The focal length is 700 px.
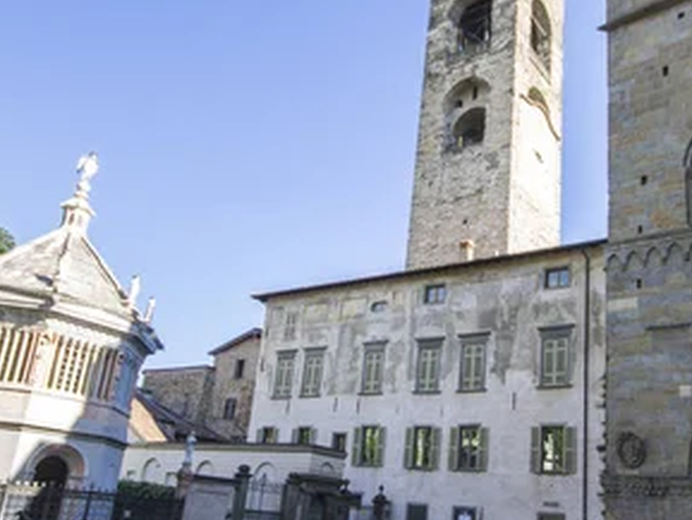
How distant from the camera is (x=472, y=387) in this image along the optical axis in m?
26.9

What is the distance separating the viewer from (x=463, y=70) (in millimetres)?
41788

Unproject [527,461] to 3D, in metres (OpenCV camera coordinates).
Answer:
(6.64, 7.30, 24.44)

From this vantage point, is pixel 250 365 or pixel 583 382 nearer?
pixel 583 382

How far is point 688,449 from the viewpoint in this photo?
1302 cm

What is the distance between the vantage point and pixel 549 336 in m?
25.5

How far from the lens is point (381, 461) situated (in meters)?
28.4

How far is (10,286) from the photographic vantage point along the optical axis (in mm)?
20631

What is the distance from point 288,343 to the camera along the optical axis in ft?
110

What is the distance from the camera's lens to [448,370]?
91.7 ft

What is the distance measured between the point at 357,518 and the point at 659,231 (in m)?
17.9

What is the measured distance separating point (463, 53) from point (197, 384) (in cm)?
2674

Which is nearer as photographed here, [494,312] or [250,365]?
[494,312]

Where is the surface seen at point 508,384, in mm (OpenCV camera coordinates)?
(6256, 4760, 25944)

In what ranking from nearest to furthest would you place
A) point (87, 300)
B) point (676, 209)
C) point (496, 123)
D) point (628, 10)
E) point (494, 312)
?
point (676, 209)
point (628, 10)
point (87, 300)
point (494, 312)
point (496, 123)

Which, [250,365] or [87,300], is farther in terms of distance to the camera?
[250,365]

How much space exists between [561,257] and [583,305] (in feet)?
7.10

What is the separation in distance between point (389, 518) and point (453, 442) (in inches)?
161

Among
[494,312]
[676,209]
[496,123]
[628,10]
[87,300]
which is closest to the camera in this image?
[676,209]

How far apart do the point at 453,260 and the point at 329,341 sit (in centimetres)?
917

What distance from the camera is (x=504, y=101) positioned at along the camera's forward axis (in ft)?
128

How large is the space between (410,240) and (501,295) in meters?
13.0

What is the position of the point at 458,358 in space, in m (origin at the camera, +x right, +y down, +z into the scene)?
(4.62, 4.00, 27.83)
